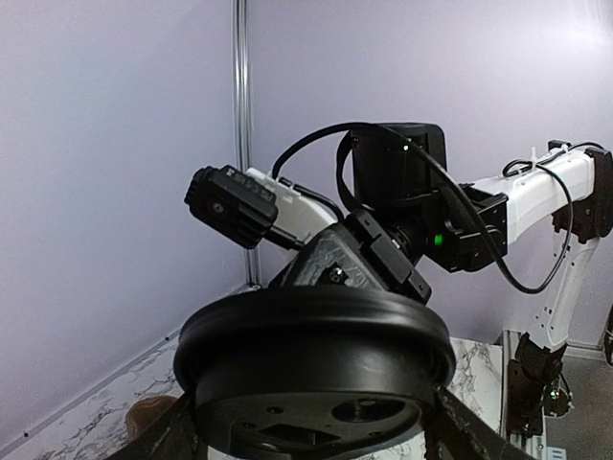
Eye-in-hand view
Estimate how far the point at <360, 49> lies from the point at <215, 241> in the physical scene. Give it in metres. Roughly is fine.
0.60 metres
Camera-to-point at <407, 270> range in metres? Roughly is fine.
0.17 metres
I'm trying to figure out if the point at <215, 241> or the point at <430, 157> is closer to the camera. Which?
the point at <430, 157>
Less than 0.3 metres from the camera: is that where the point at <185, 25> is? Write 1 for yes and 0 for no.
0
The point at <360, 49> is it farther from camera than the point at <423, 177>? Write 1 for yes and 0 for no.
1
